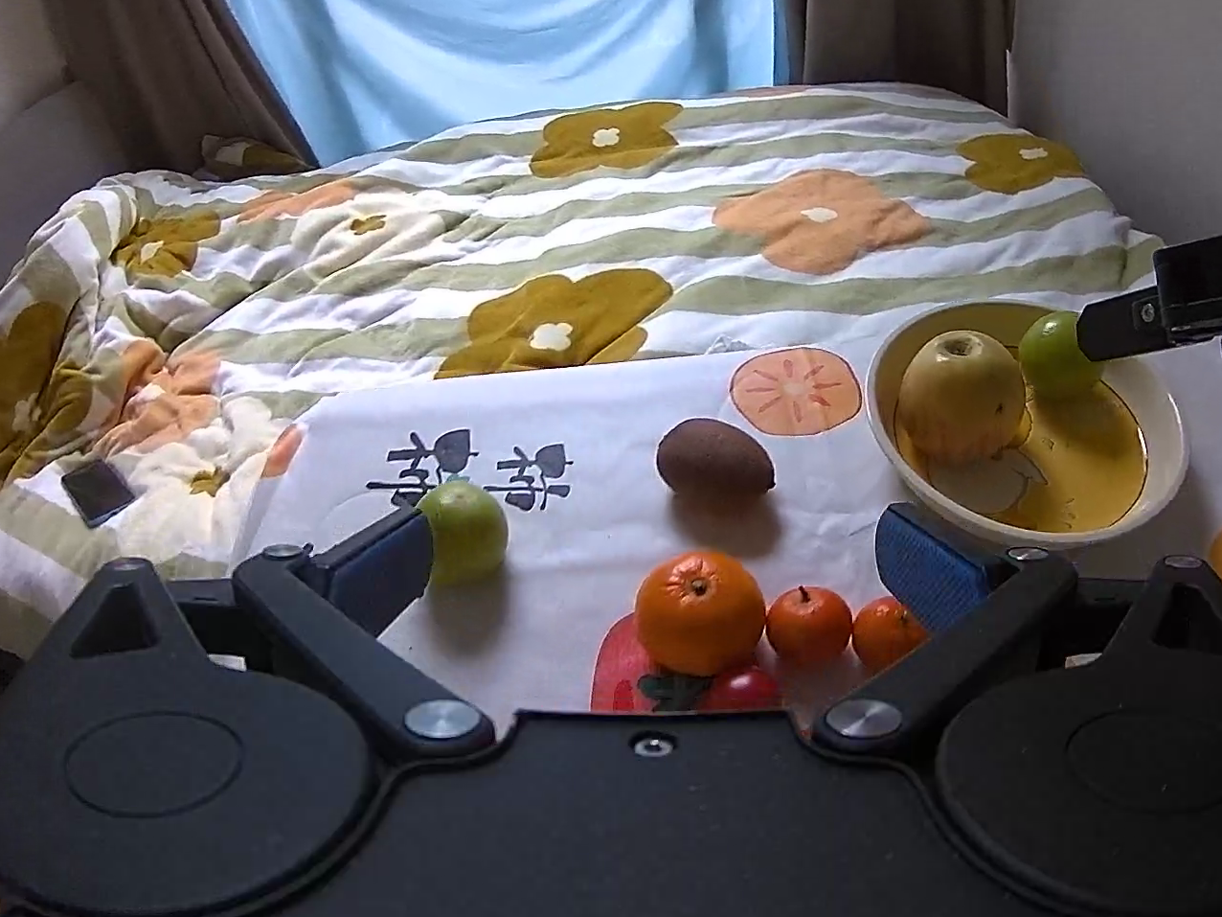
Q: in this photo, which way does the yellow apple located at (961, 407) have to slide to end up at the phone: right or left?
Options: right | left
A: left
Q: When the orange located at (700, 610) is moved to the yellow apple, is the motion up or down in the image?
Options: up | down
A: up
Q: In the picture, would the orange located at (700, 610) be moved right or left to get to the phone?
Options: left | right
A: left
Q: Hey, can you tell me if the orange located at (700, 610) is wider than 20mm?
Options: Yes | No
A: Yes
